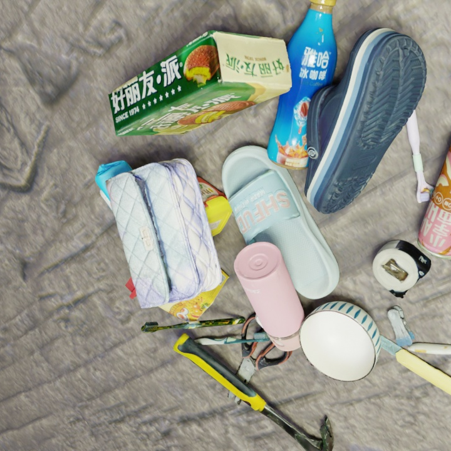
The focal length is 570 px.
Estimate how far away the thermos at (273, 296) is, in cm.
82.3
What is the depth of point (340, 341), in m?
0.80
